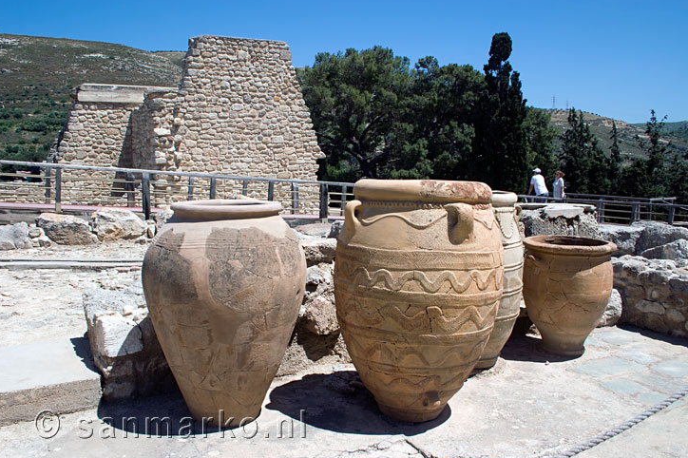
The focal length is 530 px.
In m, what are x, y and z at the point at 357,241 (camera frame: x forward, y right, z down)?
(2.73, 0.07, 0.07)

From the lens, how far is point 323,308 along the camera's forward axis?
3.52m

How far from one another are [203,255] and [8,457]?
1205mm

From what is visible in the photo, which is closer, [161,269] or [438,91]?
[161,269]

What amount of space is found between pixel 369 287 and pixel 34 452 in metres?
1.67

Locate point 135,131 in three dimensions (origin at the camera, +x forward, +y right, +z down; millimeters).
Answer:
(13265, -5171, -2414)

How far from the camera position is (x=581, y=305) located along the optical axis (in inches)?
157

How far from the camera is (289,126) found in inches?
524

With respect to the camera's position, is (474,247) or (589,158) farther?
(589,158)

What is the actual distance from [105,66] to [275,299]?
44.4m

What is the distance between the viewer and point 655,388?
3.61 metres

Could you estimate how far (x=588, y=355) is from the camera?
421 cm

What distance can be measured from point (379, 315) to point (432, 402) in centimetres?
57

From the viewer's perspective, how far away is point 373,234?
2.67 m

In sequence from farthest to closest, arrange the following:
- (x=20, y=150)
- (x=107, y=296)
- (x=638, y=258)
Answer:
(x=20, y=150) > (x=638, y=258) > (x=107, y=296)

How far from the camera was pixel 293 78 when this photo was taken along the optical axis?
13.2 metres

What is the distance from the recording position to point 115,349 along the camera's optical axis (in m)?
2.79

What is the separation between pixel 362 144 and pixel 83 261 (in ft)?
53.9

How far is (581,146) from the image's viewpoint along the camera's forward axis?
858 inches

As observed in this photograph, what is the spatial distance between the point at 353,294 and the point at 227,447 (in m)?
0.94

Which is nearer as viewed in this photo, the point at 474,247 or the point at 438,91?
the point at 474,247

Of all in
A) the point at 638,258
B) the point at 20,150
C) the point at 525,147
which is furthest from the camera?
the point at 20,150

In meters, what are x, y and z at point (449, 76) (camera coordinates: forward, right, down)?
(21.17, 4.19, -6.04)
